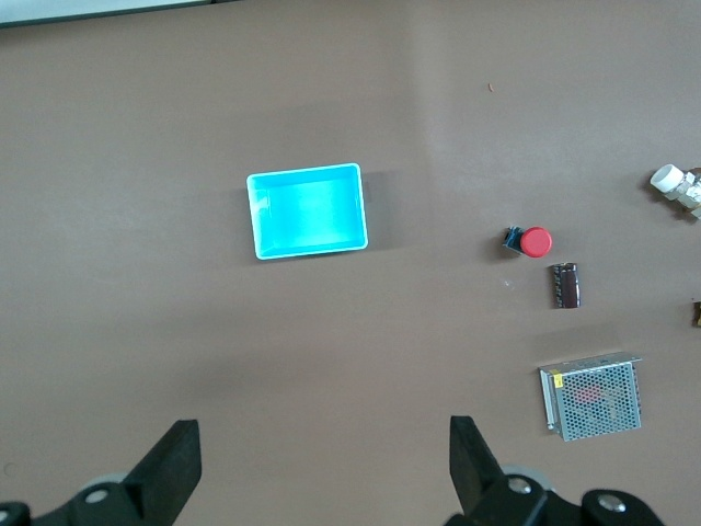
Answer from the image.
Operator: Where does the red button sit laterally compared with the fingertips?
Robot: right 23.7 cm
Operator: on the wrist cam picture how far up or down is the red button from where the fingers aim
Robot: up 6.4 cm
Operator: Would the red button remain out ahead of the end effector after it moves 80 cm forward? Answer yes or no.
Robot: no
